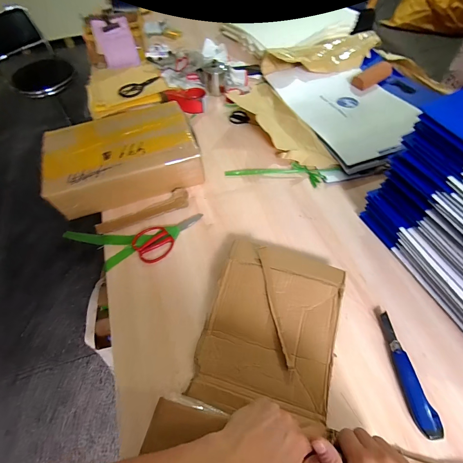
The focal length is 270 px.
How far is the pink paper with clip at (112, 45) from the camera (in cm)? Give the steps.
Opposite edges: (108, 19), (122, 68)
True size across the line of sight ≈ 21.3 cm
Size in pixels = √((122 − 108)² + (68 − 19)²) = 51 px
Distance from the camera = focal length × true size ÷ size in pixels = 270 × 21.3 ÷ 51 = 112.8 cm
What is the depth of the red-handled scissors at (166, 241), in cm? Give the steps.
Opposite edges: (136, 252), (202, 214)
True size across the line of sight ≈ 19.4 cm
Size in pixels = √((202 − 136)² + (252 − 214)²) = 76 px
Distance from the camera = focal length × true size ÷ size in pixels = 270 × 19.4 ÷ 76 = 68.9 cm
